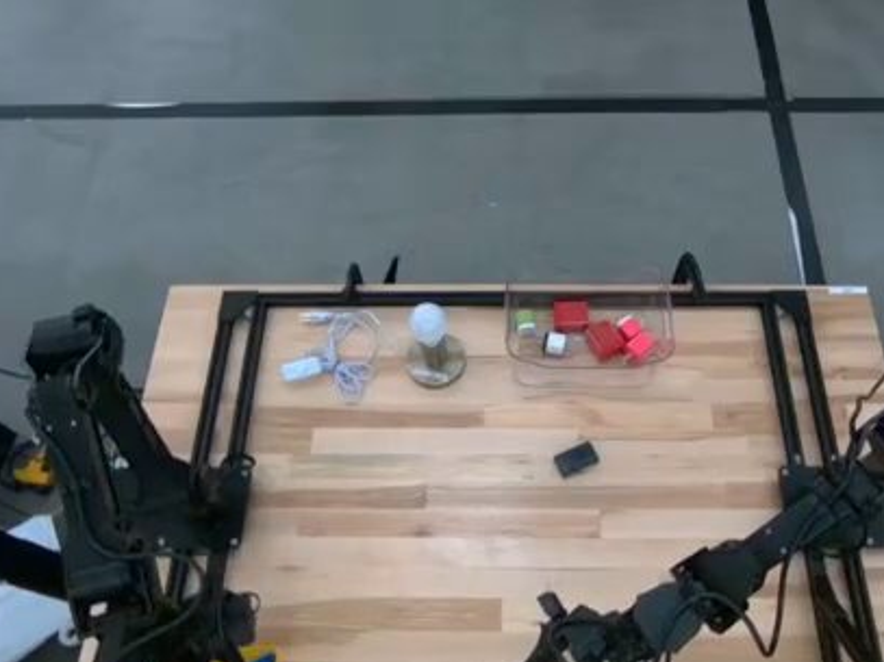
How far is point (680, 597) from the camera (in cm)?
65.9
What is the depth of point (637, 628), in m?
0.72
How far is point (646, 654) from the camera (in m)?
0.72
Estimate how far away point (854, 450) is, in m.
0.66
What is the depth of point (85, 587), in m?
0.67
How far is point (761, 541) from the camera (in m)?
0.70
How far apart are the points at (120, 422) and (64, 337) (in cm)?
12.7
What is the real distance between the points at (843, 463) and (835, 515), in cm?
5.0
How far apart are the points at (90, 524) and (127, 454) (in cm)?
17.6
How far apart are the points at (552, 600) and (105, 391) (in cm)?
55.5
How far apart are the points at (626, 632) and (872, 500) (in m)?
0.27
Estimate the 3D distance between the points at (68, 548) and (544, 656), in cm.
49.5
